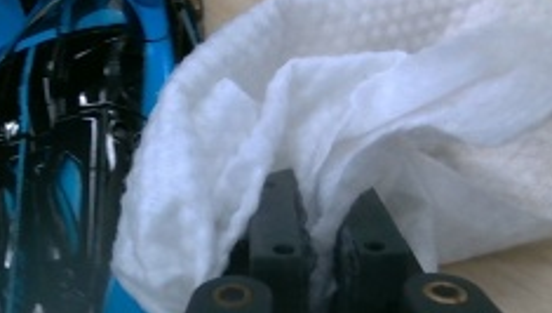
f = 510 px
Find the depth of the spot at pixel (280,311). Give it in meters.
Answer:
Roughly 0.064 m.
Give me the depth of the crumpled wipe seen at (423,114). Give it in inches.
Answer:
Roughly 3.3 in.
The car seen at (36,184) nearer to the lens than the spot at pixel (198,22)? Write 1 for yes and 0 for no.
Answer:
1
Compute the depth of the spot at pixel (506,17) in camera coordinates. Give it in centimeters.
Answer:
Roughly 9.3 cm.
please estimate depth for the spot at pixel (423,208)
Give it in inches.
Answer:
Roughly 3.3 in.
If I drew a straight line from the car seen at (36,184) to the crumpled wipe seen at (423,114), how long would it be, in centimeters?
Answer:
Roughly 7.8 cm.
